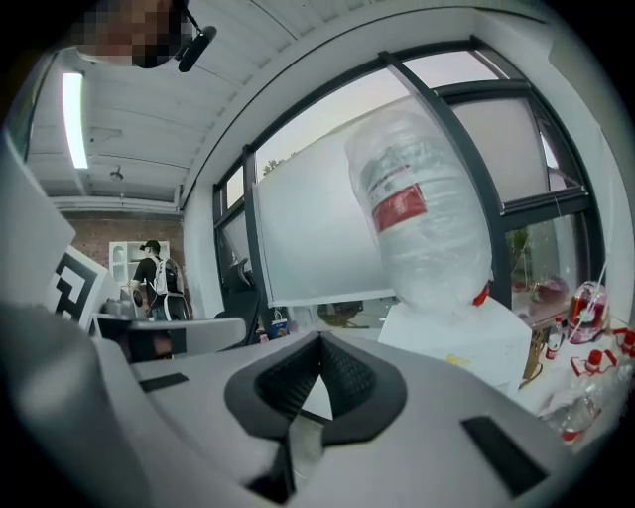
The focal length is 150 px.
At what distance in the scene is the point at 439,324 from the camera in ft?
0.74

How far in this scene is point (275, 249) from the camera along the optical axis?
1.31 m

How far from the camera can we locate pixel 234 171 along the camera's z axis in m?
1.70

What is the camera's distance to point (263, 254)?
4.568 ft

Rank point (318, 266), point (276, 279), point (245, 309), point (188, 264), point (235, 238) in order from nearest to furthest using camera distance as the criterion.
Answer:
point (245, 309) < point (318, 266) < point (276, 279) < point (235, 238) < point (188, 264)

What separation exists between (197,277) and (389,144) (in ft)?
7.54

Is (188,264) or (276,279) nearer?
(276,279)

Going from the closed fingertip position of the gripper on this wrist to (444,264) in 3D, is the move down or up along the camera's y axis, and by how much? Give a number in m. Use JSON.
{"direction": "up", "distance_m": 0.041}

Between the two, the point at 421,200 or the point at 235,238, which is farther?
the point at 235,238

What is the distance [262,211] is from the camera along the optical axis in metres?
1.38

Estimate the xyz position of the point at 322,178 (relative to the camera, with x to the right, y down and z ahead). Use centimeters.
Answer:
(2.2, -56.9, 100.1)

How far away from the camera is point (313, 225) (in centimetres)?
107.1

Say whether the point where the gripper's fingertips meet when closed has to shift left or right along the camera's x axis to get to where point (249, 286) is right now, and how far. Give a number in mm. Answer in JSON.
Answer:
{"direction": "left", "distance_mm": 381}

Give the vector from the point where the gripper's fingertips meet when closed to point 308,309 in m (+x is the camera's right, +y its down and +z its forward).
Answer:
(-0.090, 0.375, 1.086)

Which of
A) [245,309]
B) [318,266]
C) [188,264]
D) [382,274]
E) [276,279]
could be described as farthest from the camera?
[188,264]

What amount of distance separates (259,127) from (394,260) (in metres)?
1.90

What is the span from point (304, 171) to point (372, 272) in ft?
3.01

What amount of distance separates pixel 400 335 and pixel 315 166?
45.81 inches

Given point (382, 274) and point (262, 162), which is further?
point (262, 162)

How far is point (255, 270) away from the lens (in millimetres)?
1342

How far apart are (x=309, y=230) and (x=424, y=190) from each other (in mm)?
918

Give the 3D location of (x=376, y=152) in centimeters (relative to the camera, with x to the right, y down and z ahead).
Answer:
(11.9, -22.1, 26.6)

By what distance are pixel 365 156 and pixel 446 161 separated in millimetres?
169

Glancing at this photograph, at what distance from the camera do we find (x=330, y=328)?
1081 millimetres

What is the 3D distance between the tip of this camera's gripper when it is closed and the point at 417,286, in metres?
0.25

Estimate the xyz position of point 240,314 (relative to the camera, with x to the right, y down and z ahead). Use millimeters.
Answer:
(-439, 315, 743)

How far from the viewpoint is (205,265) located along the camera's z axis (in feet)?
5.52
